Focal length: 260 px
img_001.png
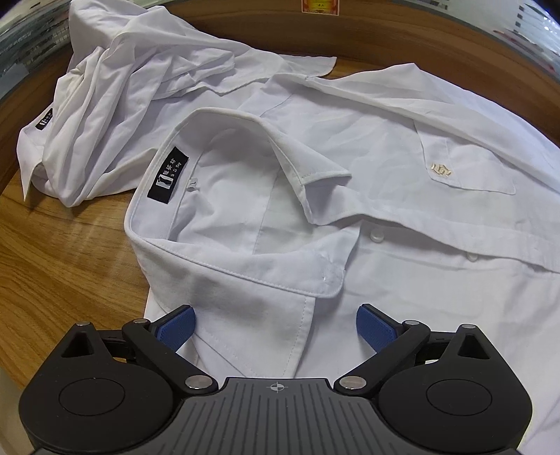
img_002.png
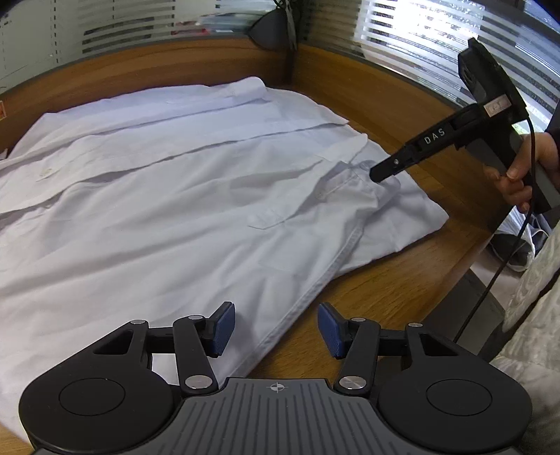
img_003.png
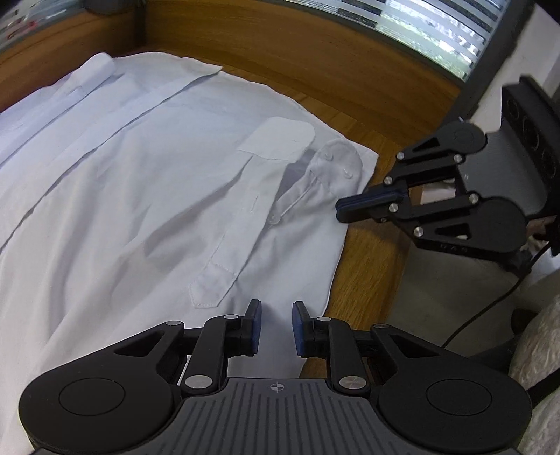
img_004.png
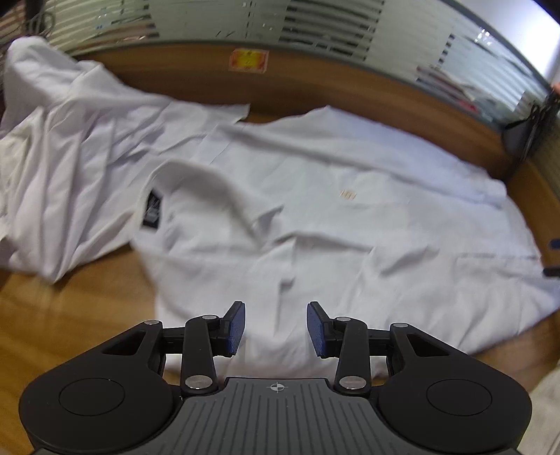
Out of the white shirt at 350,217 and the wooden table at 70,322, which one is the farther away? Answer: the white shirt
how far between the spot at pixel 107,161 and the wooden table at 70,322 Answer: 7.9 inches
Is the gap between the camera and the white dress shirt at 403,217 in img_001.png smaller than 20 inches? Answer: yes
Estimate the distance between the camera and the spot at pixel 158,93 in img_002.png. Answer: 17.0 inches
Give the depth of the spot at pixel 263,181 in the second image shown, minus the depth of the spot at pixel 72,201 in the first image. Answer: 4.1 inches
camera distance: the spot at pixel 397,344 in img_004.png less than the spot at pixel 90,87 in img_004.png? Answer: yes
